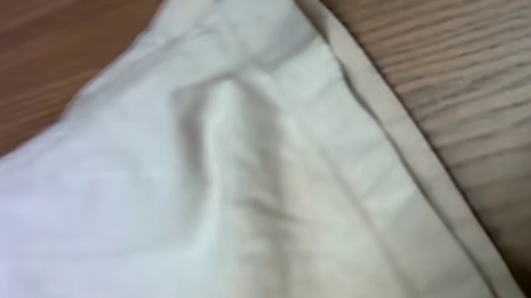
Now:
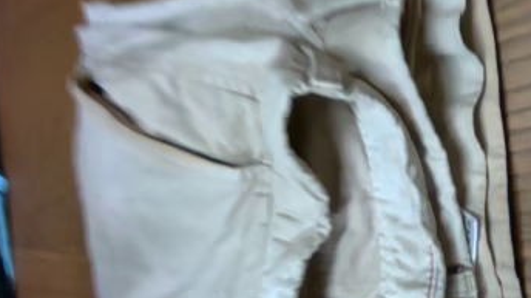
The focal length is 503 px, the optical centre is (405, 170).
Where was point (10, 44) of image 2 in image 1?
out of view
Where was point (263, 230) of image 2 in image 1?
out of view
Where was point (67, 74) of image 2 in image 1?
out of view
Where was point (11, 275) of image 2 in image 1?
out of view
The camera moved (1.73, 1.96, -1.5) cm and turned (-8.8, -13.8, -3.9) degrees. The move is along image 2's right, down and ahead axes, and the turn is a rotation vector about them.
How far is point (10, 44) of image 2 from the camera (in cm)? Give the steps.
Same point in image 1: out of view, so can't triangulate
Depth by eye ≈ 45.7 cm
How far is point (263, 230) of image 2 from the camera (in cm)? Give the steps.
Same point in image 1: out of view, so can't triangulate
Depth by eye ≈ 25.9 cm
